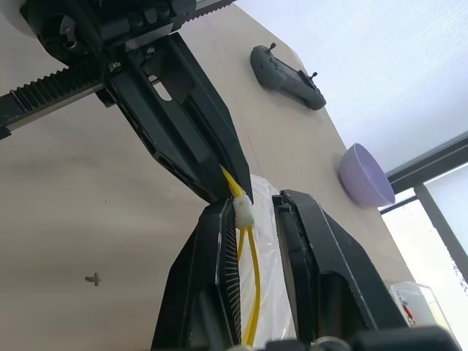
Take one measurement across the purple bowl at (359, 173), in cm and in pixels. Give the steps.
Actual size ~ 10.3 cm
Edges: (346, 153), (381, 205)
Size in pixels = sqrt((381 - 346)**2 + (205 - 153)**2) = 63 px
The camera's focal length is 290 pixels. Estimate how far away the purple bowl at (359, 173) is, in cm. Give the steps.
Depth = focal length * actual size / size in pixels = 290 * 10.3 / 63 = 47.4 cm
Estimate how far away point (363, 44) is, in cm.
78.3
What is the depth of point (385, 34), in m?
0.749
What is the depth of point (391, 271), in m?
0.462
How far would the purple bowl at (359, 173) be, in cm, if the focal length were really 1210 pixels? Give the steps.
Depth = focal length * actual size / size in pixels = 1210 * 10.3 / 63 = 197.8 cm
